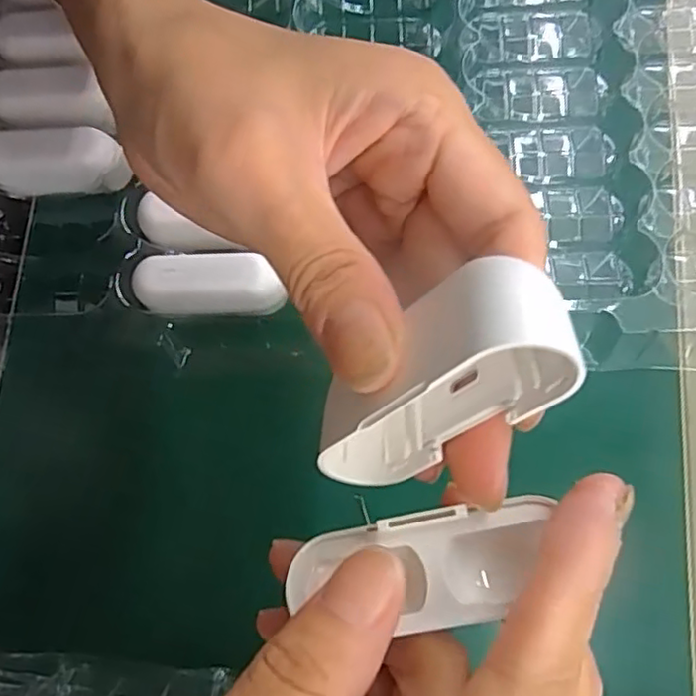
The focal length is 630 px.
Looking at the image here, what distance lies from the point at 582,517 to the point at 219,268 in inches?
7.13

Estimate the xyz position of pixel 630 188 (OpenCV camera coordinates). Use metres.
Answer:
(0.128, -0.072, 0.288)

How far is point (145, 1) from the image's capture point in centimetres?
16.2

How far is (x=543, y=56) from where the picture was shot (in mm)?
306

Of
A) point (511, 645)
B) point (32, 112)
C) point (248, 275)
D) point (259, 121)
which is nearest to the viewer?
point (511, 645)

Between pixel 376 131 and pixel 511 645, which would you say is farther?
pixel 376 131

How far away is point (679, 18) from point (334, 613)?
12.74 inches

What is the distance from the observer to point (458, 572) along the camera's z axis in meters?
0.141

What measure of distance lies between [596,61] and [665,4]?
1.86 inches

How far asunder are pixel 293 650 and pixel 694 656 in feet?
0.720

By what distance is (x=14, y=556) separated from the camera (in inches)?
14.31

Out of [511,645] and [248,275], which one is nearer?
[511,645]

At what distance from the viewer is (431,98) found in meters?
0.143

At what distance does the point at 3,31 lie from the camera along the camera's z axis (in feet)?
0.953

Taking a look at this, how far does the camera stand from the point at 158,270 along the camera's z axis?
0.261 m

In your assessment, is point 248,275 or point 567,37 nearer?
point 248,275

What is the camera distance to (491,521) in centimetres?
14.2

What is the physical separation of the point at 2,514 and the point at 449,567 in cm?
32.1

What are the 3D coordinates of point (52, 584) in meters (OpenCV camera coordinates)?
(-0.171, 0.137, 0.365)

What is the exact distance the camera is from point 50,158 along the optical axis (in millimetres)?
274

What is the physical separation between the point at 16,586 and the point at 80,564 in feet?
0.115

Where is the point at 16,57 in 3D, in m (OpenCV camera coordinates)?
(-0.156, -0.137, 0.291)

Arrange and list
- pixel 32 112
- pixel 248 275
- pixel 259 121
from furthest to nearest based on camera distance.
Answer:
pixel 32 112 > pixel 248 275 > pixel 259 121
